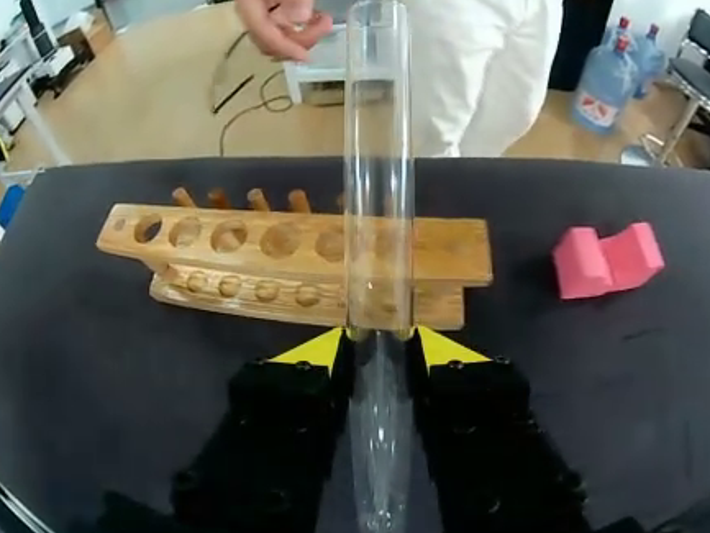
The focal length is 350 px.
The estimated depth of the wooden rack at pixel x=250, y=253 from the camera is 17.2cm.
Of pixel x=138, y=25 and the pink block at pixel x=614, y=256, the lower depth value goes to the pink block at pixel x=614, y=256.
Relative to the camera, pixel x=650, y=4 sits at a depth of 96.4cm.
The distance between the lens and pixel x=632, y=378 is 19.2cm.
